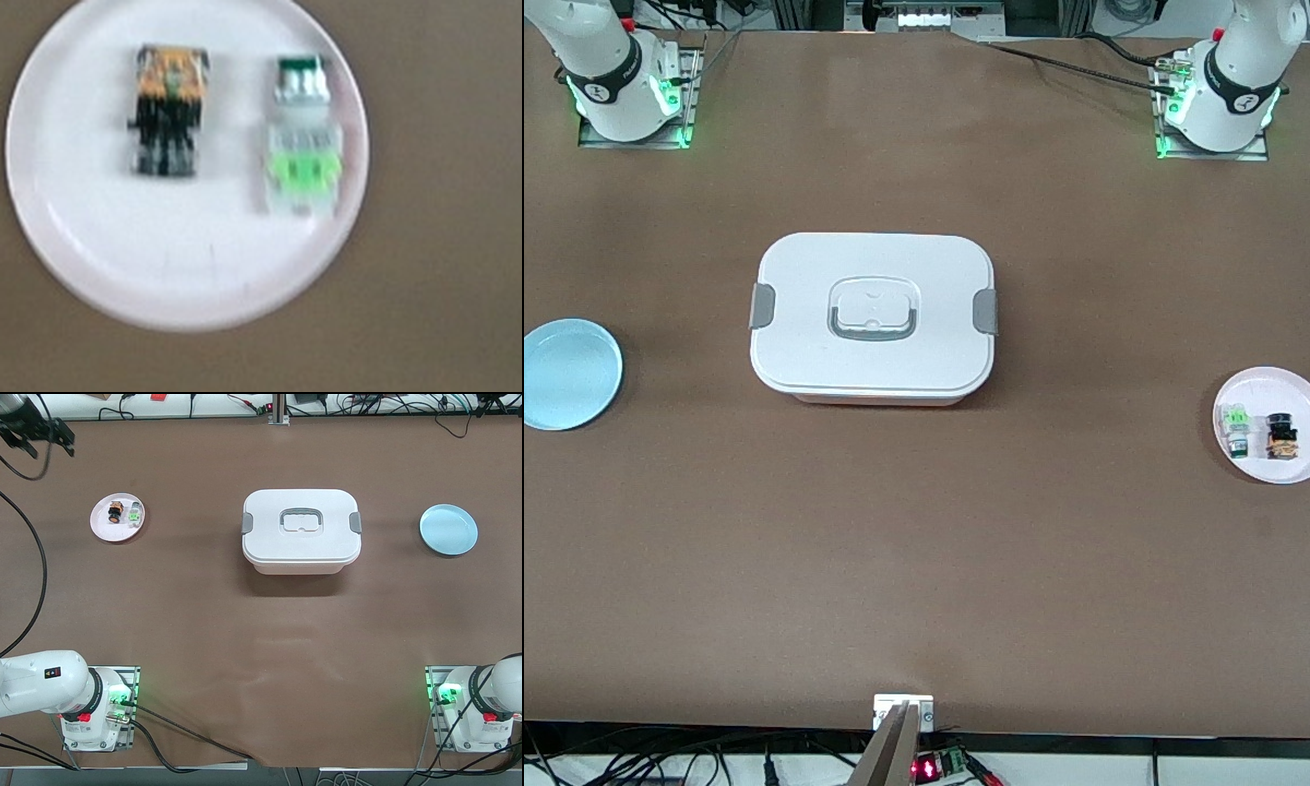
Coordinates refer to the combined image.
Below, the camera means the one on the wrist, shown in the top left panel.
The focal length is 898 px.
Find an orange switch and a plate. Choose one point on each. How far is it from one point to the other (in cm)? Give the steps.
Orange switch: at (167, 111), depth ≈ 44.8 cm
Plate: at (81, 213), depth ≈ 47.2 cm
Gap in the image plane ≈ 6.9 cm
Depth gap = 47.2 - 44.8 = 2.4 cm
Total distance = sqrt(gap in the image plane^2 + depth gap^2) = sqrt(6.9^2 + 2.4^2) = 7.3 cm
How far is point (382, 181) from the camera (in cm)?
47.4
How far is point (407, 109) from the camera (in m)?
0.47
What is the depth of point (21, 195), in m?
0.46
